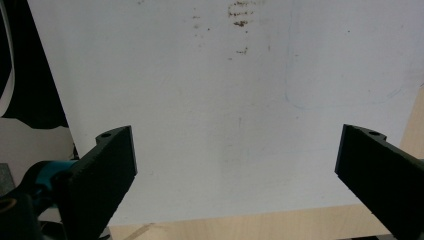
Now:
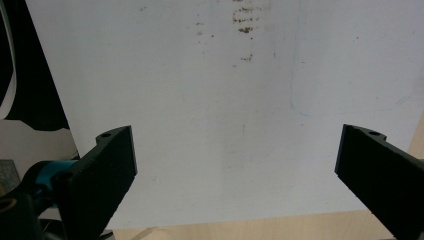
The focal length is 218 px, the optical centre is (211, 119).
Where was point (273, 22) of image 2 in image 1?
[267, 16]
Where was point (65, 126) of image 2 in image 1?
[64, 124]
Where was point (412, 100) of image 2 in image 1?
[403, 93]
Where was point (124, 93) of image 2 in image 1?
[122, 86]
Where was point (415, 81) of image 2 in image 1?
[405, 74]
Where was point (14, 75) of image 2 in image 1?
[12, 72]
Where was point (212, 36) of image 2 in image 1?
[208, 30]
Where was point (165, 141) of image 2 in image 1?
[163, 135]
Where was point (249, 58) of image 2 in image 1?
[244, 51]
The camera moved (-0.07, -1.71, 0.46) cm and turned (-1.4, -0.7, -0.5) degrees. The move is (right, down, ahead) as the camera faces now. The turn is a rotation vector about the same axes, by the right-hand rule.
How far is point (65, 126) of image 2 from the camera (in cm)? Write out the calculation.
In image 1: (64, 124)
Lens distortion: small
Without the rotation = (64, 124) rotated by (1.4, 0.7, 0.5) degrees = (68, 117)
Shift in y = 117 − 126 = -9 px, too small to triangulate
Estimated depth ≈ 42.9 cm
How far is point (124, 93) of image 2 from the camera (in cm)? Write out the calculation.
In image 1: (122, 86)
Lens distortion: small
Without the rotation = (122, 86) rotated by (1.4, 0.7, 0.5) degrees = (125, 80)
Shift in y = 80 − 93 = -13 px
Pixels from centre = 80 − 119 = -39 px
Depth = (focal length × move down − pixels from centre × move ahead) ÷ shift = (218 × (-1.71) − (-39) × 0.46) ÷ (-13) = (-372.78 − (-17.94)) ÷ (-13) = -354.84 ÷ (-13) = 27.3 cm
